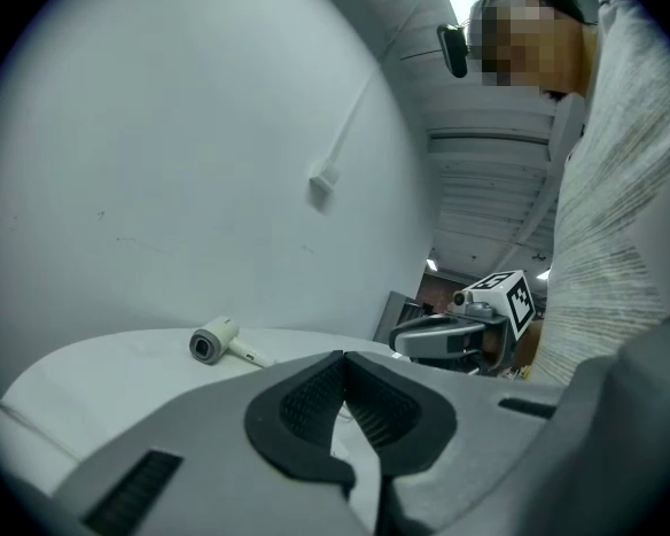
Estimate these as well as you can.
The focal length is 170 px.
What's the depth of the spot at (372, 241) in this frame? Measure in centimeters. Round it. 93 cm
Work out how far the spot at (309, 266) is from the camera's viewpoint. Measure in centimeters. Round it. 65 cm
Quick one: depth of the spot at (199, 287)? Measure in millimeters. 390 mm
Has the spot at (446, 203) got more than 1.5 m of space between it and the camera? yes
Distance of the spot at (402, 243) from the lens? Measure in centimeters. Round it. 126 cm
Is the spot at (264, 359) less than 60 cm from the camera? yes
